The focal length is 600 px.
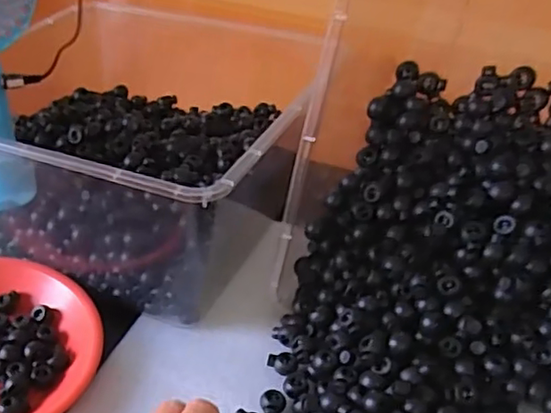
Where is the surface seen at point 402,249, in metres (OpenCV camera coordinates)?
(0.091, 0.035, 0.479)

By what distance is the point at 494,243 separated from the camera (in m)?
0.473

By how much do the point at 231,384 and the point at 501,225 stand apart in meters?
0.226

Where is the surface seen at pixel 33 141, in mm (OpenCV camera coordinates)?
(-231, -63, 559)

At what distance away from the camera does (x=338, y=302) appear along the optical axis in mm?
480

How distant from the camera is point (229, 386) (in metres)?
0.433

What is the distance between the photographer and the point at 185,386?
427mm

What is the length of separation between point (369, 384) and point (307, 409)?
45 millimetres

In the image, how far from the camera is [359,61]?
871 millimetres

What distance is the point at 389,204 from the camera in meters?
0.504

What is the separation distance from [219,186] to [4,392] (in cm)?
21.0

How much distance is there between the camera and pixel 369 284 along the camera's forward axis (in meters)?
0.477

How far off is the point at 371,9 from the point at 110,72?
347 mm

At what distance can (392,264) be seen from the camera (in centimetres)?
47.1

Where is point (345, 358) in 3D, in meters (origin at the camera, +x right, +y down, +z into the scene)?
(0.048, 0.110, 0.439)

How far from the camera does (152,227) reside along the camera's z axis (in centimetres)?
47.4

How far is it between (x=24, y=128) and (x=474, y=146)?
0.392 m

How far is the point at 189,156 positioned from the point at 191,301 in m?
0.137
